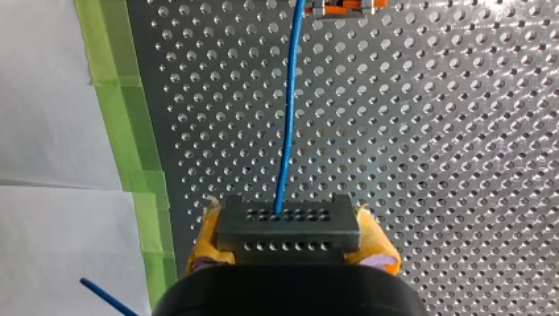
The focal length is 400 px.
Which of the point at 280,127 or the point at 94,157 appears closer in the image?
the point at 280,127

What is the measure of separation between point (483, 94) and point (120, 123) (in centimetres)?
35.5

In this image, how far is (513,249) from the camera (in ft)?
1.395

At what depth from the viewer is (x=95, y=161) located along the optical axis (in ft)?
1.435

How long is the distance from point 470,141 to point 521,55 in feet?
0.280

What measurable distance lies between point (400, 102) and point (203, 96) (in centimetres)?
19.0

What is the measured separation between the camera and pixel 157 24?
1.211 feet

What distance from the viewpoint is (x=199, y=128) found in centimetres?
40.7

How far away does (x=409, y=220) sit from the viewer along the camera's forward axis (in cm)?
42.5

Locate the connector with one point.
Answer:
(288,219)

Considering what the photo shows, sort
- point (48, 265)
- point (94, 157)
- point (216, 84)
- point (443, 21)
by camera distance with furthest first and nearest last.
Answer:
point (48, 265), point (94, 157), point (216, 84), point (443, 21)

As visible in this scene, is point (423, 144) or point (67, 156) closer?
point (423, 144)

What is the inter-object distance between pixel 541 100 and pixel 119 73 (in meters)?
0.397

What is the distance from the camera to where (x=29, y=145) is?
1.445 feet

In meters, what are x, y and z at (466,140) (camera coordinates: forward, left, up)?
(0.382, -0.177, 0.028)

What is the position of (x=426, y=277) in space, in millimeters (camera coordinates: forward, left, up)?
(452, -165, -123)

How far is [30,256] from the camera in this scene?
1.701 ft

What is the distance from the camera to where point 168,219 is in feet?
1.502
